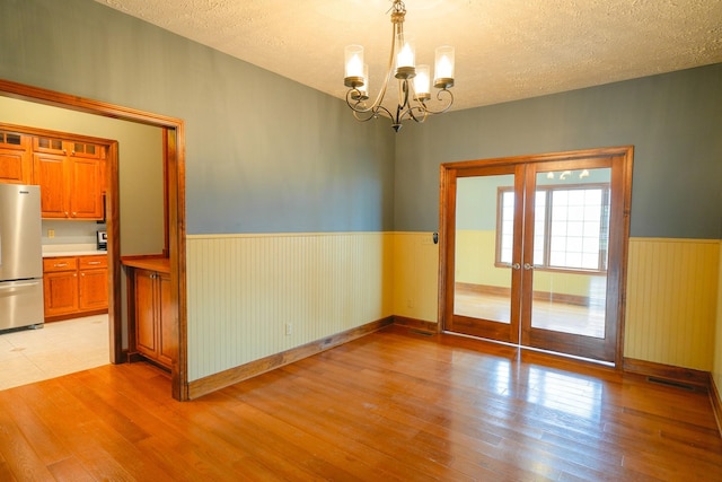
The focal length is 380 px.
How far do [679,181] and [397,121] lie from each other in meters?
2.83

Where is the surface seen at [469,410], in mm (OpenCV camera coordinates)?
(809, 1258, 2842)

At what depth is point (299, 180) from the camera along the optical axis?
3807 mm

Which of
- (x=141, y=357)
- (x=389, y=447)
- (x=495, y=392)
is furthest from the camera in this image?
(x=141, y=357)

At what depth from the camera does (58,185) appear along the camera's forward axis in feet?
17.4

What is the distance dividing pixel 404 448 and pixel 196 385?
1705 millimetres

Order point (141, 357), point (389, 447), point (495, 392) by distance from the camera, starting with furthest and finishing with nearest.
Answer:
point (141, 357) → point (495, 392) → point (389, 447)

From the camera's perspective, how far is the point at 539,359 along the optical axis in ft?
12.9

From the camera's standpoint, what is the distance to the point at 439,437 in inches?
97.6

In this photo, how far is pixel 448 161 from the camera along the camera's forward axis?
15.4ft

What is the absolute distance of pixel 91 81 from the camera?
2.43 metres

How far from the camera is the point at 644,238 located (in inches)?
140

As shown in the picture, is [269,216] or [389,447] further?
[269,216]

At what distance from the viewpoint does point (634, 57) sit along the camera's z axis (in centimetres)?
308

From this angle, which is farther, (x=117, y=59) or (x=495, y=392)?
(x=495, y=392)

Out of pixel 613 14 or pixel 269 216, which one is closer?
pixel 613 14

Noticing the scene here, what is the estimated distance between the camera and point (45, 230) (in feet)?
18.1

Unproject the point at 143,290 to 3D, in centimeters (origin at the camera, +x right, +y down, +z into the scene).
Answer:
(-206, 47, 363)

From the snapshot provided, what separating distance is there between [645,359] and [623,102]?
2431mm

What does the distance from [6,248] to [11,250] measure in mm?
54

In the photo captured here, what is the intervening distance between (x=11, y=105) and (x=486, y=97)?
17.4 ft

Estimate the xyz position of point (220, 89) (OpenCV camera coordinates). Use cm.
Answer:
(-114, -123, 311)

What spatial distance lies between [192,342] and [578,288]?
3.73 metres
